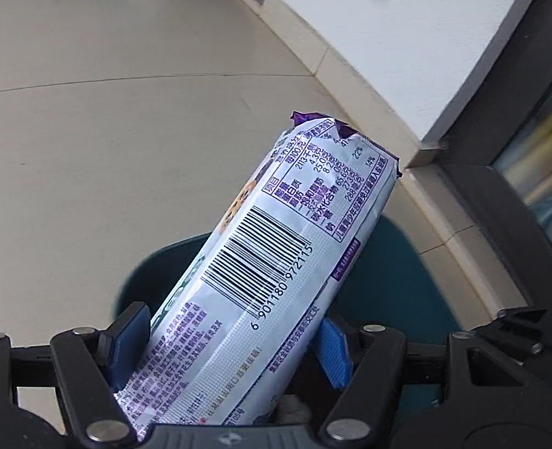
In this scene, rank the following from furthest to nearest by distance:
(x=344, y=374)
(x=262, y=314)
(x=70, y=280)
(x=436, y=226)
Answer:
1. (x=436, y=226)
2. (x=70, y=280)
3. (x=262, y=314)
4. (x=344, y=374)

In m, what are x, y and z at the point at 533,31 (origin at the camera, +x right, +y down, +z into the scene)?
(0.523, -0.371, 0.626)

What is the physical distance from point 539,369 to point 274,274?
19.7cm

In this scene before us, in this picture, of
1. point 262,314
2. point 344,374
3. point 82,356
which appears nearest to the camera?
point 82,356

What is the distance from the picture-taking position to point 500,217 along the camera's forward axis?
0.793 m

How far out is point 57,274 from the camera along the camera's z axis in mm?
498

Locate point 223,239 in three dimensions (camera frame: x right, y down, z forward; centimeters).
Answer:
(-1.7, 0.5, 13.4)

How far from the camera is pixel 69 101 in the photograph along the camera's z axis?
706mm

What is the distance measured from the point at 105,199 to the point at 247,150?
0.302m

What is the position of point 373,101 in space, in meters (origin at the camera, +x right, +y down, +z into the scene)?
(0.238, -0.293, 0.934)

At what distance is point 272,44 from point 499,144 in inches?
28.03

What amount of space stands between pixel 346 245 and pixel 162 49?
3.157 ft

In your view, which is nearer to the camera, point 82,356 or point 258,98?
point 82,356

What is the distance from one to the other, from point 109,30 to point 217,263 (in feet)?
3.372

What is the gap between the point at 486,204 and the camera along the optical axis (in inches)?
32.20

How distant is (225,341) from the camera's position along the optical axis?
125 mm

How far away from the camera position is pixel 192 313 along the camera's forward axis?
0.418ft

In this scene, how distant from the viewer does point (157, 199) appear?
2.099 feet

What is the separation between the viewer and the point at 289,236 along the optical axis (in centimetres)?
13.3

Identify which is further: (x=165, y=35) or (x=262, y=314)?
(x=165, y=35)

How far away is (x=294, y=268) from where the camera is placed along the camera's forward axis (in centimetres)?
13.1

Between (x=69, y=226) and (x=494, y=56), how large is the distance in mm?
850

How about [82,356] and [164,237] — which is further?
[164,237]
